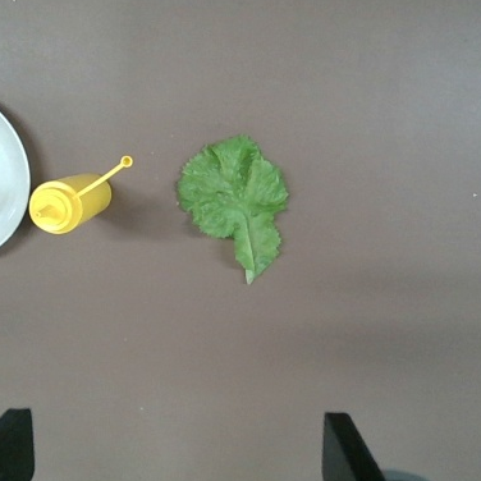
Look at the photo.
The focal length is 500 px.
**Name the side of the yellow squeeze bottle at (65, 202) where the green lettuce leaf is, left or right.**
right

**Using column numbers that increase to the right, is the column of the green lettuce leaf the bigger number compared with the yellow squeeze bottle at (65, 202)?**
yes

